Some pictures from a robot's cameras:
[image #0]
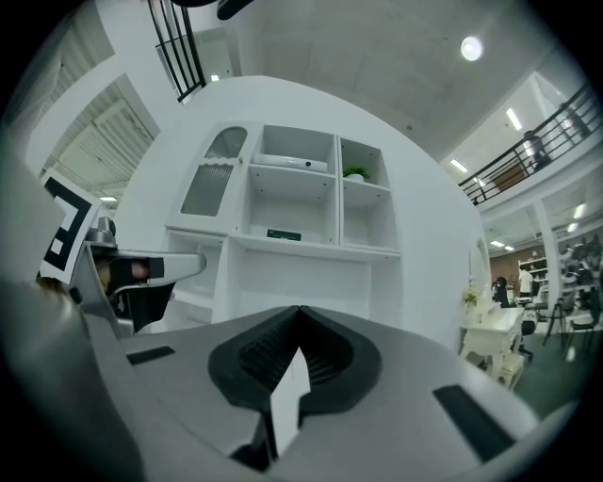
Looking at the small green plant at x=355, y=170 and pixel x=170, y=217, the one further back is the small green plant at x=355, y=170.
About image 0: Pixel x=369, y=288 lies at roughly 28 inches from the camera.
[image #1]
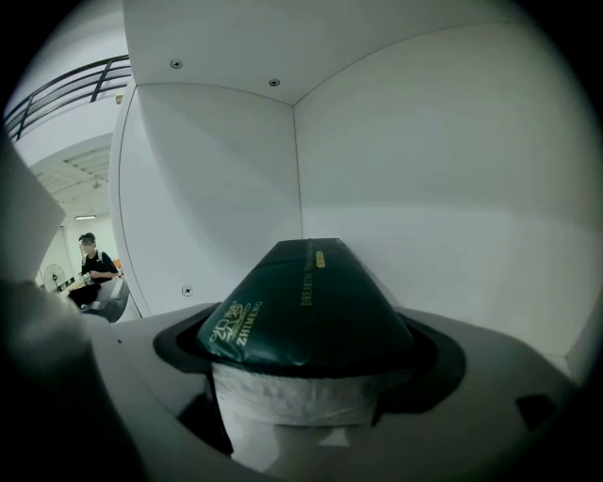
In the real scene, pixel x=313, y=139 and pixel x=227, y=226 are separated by 6 inches, point to point.
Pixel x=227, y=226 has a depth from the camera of 6 inches.
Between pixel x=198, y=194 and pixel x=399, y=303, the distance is 10 inches.
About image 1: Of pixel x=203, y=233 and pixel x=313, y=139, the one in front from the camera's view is pixel x=203, y=233.
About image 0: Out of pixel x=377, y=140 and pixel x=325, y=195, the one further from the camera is pixel x=377, y=140.
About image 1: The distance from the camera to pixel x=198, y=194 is 5 inches.
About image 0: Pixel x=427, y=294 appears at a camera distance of 29 inches.
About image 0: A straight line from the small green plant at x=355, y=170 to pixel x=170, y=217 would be 35 inches long.
